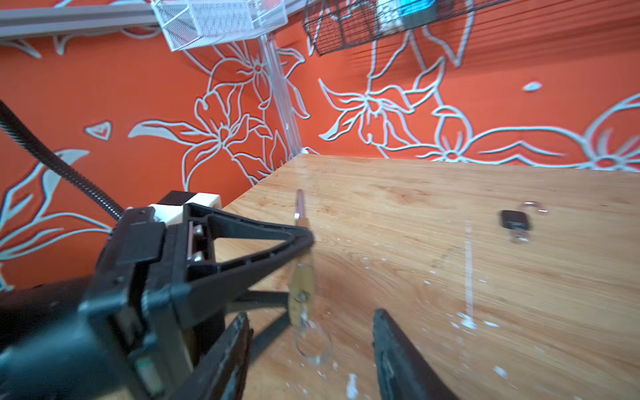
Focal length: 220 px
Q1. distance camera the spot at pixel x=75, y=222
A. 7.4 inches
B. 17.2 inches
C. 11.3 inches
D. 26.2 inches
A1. B.

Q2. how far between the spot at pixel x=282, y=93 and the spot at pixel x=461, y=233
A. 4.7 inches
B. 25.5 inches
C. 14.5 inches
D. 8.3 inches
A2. B.

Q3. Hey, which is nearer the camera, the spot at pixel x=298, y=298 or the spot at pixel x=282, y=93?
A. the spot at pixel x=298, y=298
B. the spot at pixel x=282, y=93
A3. A.

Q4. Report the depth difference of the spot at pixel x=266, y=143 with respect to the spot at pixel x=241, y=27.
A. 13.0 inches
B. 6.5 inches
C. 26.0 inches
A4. B.

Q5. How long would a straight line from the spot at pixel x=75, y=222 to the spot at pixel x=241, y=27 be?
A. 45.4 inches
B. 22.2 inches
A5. B.

